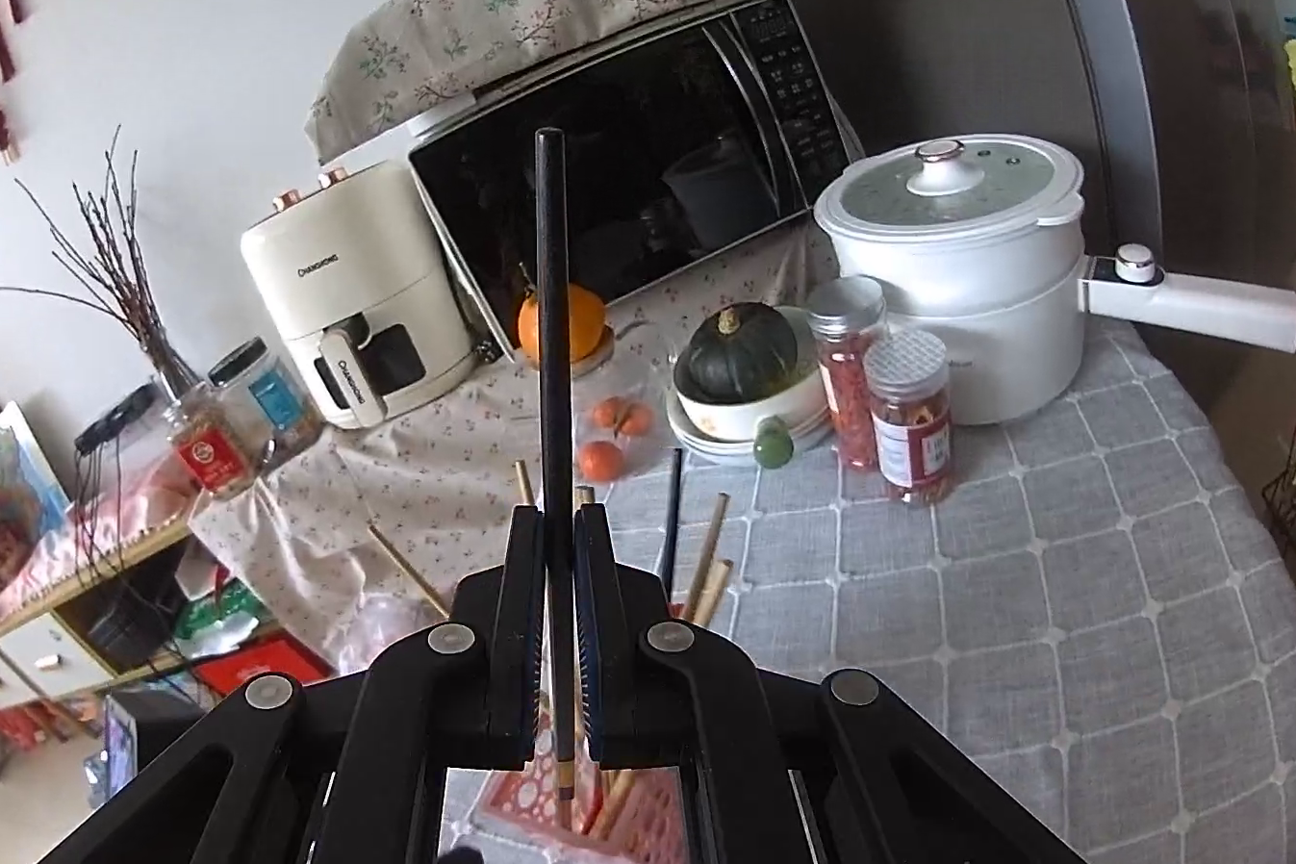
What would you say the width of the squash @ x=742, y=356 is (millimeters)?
99 millimeters.
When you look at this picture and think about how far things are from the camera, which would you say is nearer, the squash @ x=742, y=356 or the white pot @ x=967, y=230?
The white pot.
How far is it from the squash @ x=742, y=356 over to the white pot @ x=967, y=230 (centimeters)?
21.7 centimeters.
